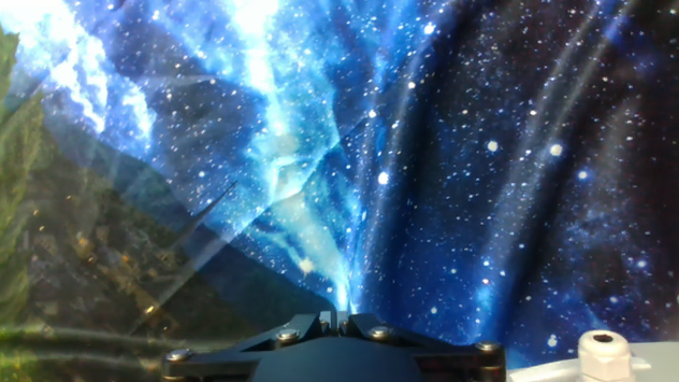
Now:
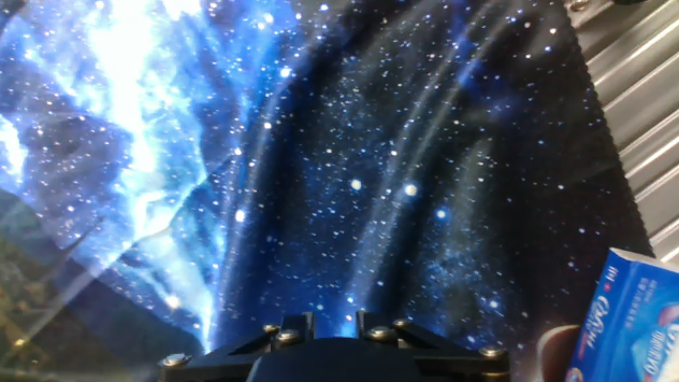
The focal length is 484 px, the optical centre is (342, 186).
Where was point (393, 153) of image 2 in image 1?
[532, 113]
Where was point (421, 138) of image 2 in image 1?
[567, 96]
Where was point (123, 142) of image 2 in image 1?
[255, 106]
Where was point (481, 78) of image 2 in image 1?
[628, 33]
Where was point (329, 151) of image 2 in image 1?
[465, 112]
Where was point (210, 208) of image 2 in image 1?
[342, 172]
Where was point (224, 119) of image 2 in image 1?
[357, 81]
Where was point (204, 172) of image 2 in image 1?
[337, 136]
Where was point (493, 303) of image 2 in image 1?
[641, 263]
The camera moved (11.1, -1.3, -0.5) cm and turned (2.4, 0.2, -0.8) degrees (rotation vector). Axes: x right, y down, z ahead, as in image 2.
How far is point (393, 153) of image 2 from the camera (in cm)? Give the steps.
In image 1: (532, 113)
Lens distortion: small
With the camera's turn undone = (532, 113) rotated by (-2.4, -0.2, 0.8) degrees = (530, 136)
Shift in x = 530 - 393 = 137 px
Pixels from centre = 530 - 342 = 188 px
Depth = (focal length * move right - pixels from centre * move ahead) / shift = (484 * 11.1 - 188 * (-0.5)) / 137 = (5372.4 - (-94)) / 137 = 5466.4 / 137 = 39.9 cm
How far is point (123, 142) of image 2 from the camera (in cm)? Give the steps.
In image 1: (255, 106)
Lens distortion: small
With the camera's turn undone = (255, 106) rotated by (-2.4, -0.2, 0.8) degrees = (255, 125)
Shift in x = 255 - 123 = 132 px
Pixels from centre = 255 - 342 = -87 px
Depth = (focal length * move right - pixels from centre * move ahead) / shift = (484 * 11.1 - (-87) * (-0.5)) / 132 = (5372.4 - 43.5) / 132 = 5328.9 / 132 = 40.4 cm
